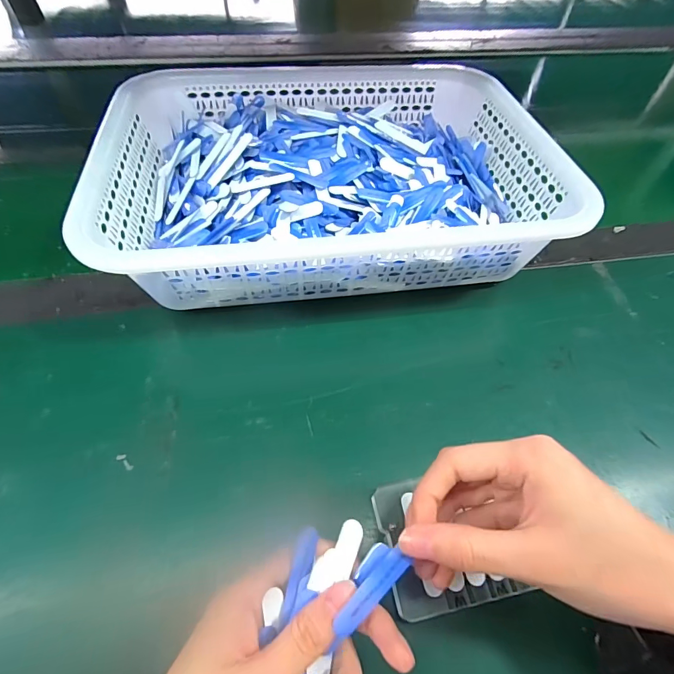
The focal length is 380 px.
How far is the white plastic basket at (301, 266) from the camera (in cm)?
34.5
